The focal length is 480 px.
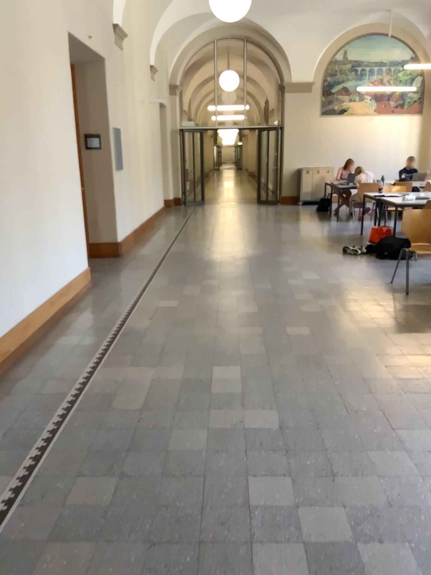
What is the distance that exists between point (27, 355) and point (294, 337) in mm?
2096

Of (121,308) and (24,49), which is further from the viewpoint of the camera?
(121,308)

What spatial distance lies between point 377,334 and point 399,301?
1.01 meters

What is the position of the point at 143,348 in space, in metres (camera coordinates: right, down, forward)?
(-0.55, 0.52, 3.75)

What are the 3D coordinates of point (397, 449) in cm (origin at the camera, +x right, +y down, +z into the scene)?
(92, 84, 242)

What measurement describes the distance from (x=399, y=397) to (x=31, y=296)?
9.37 ft

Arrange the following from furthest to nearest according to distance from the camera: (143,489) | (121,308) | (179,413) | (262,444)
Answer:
(121,308) > (179,413) > (262,444) > (143,489)

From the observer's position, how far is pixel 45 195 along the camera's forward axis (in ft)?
13.9

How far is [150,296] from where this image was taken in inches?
197

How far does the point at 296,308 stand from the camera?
15.2 feet

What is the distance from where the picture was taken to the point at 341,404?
2865 mm

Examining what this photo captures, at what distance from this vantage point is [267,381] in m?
3.17

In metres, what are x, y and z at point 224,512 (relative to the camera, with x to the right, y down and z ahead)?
(0.04, 0.97, 2.02)

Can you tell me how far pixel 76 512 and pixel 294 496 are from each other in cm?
93

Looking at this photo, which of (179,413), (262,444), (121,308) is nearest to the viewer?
(262,444)

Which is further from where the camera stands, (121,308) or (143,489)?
(121,308)

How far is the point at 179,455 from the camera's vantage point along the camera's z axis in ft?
7.88

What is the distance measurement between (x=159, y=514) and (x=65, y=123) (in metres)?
3.89

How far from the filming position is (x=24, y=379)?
3268mm

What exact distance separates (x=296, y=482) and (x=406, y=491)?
48 centimetres

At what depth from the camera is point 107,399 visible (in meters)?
2.97

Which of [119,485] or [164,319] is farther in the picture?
[164,319]

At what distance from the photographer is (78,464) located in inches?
92.1
